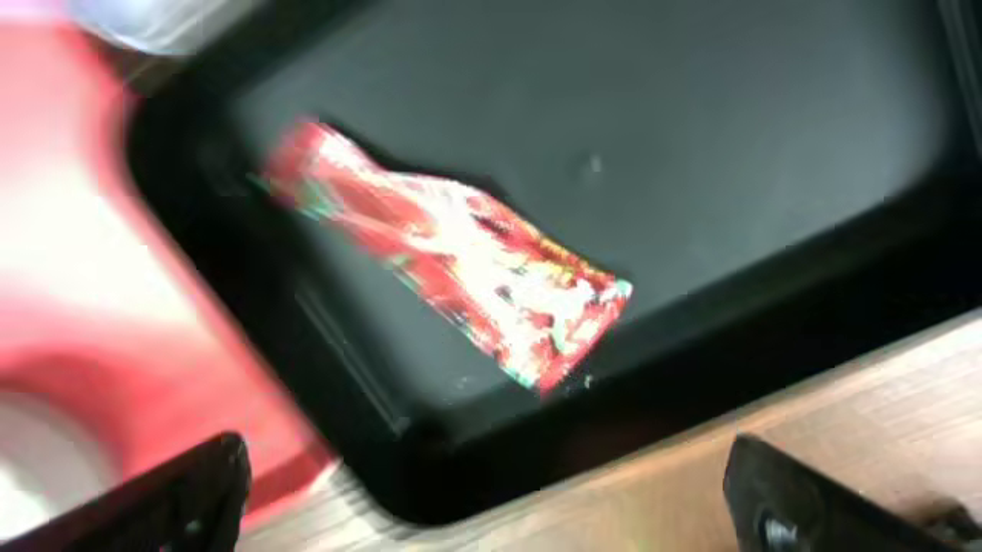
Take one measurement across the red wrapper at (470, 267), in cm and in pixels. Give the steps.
True size ~ 14.2 cm
Opposite edges: (278, 147), (594, 345)
Size in the image = sqrt((594 - 278)**2 + (345 - 147)**2) = 373 px
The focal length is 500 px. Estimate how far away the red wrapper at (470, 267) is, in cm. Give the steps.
Distance = focal length * true size / size in the image = 500 * 14.2 / 373 = 19.0 cm
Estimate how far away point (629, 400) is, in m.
0.19
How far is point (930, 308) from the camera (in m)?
0.16
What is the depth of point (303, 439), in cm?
22.3
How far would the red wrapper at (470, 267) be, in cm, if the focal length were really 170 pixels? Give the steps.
Distance = focal length * true size / size in the image = 170 * 14.2 / 373 = 6.5 cm
